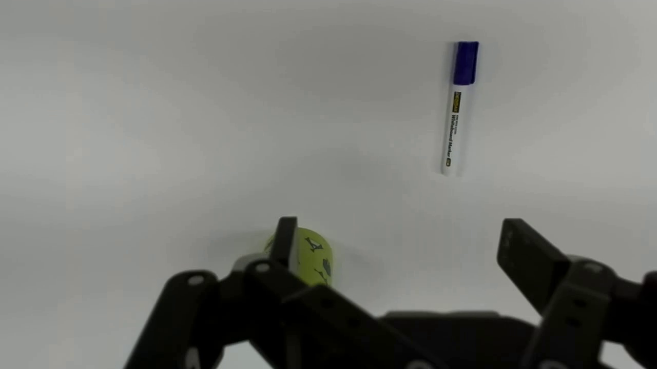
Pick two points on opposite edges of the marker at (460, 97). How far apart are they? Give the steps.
Real size ≈ 13.4 cm
Edges: (448, 175), (469, 42)
Apparent size = √((469 - 448)² + (175 - 42)²) = 135 px
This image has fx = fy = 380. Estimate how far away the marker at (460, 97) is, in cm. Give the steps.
Depth = focal length × real size / apparent size = 380 × 13.4 / 135 = 37.7 cm
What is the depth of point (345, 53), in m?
0.357
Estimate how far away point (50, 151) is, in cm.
41.0
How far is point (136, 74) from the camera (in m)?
0.371
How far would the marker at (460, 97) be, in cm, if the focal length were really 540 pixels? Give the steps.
Depth = focal length × real size / apparent size = 540 × 13.4 / 135 = 53.6 cm
